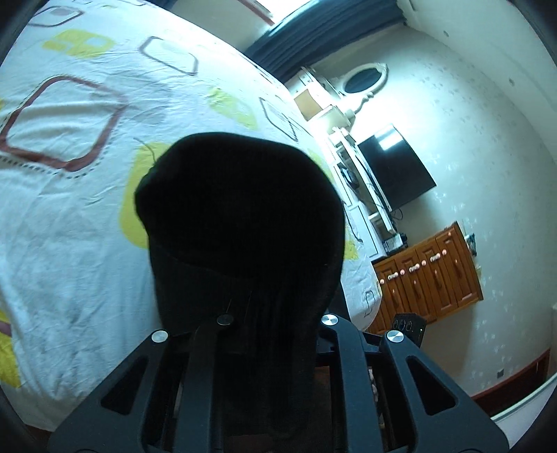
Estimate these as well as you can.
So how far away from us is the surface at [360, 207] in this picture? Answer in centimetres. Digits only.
178.3

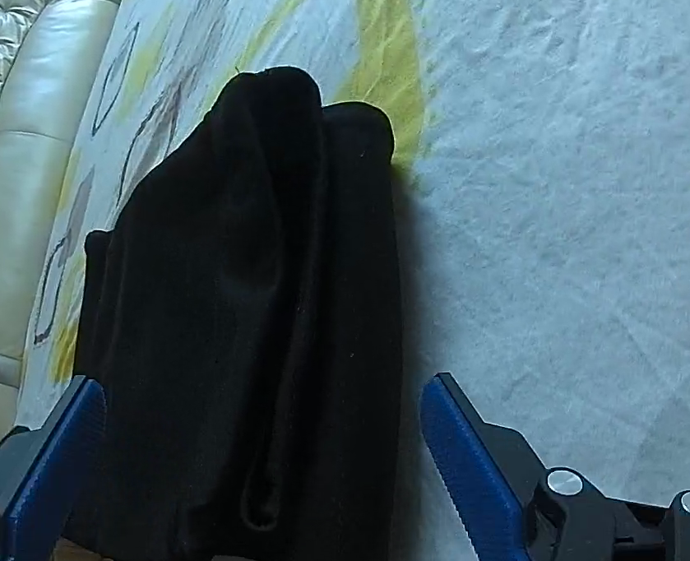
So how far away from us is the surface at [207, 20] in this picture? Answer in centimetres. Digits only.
46.5

